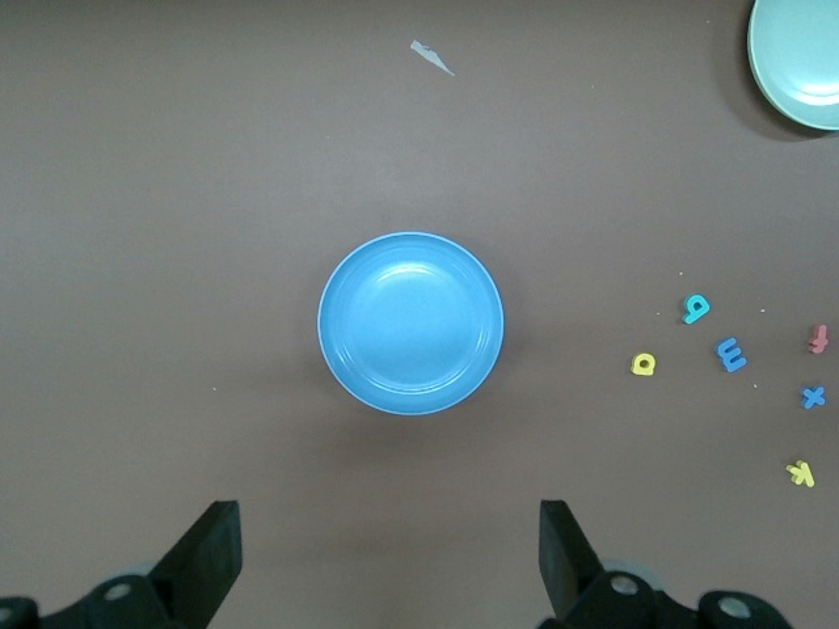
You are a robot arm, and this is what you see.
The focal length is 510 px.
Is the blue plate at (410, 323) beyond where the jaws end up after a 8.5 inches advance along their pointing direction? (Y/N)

Y

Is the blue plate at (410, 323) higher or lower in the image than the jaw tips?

The blue plate at (410, 323) is higher in the image.

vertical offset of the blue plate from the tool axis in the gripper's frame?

1.0 inches up in the tool frame.

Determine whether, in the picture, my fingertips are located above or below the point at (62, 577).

In the picture, the fingertips are above the point at (62, 577).

